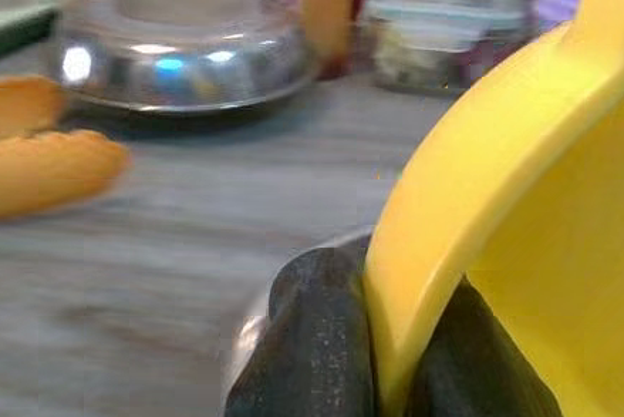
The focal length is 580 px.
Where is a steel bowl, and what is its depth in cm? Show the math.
Pixel: (176, 49)
Opposite edges: (54, 48), (310, 48)
Span in the image = 310 − 54 = 256 px
Physical span ≈ 14.5 cm
Depth = focal length × physical span ÷ span in the image = 580 × 14.5 ÷ 256 = 32.9 cm
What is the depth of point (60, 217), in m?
0.237
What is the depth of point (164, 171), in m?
0.276
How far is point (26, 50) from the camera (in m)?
0.461
